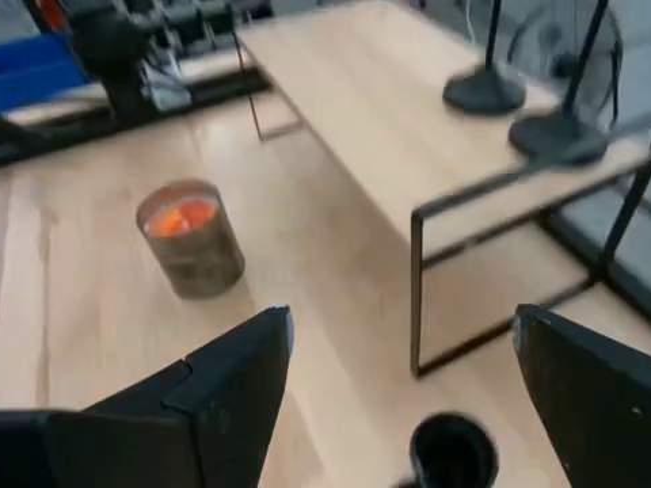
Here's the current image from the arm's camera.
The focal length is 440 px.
Someone meant to say 'the left one' of the glossy black cup at (x=453, y=453) and the small cup at (x=182, y=218), as the camera sees them, but said 'the right one' by mistake. Which did they intend, the glossy black cup at (x=453, y=453) or the small cup at (x=182, y=218)? the small cup
By the rule that equal-sized things look smaller with distance, which of two equal-sized objects at these positions would seem largest, the glossy black cup at (x=453, y=453) or the small cup at (x=182, y=218)? the glossy black cup
If the picture were gradually cropped from its right side, which of the glossy black cup at (x=453, y=453) or the small cup at (x=182, y=218) would survive longer? the small cup
With only the camera's flash lighting them and equally reflective surfaces, which should I tell someone will look brighter, the small cup at (x=182, y=218) or the glossy black cup at (x=453, y=453)? the glossy black cup
Treating the picture as a map oriented with south at the top, which is further south: the small cup at (x=182, y=218) or the glossy black cup at (x=453, y=453)? the small cup
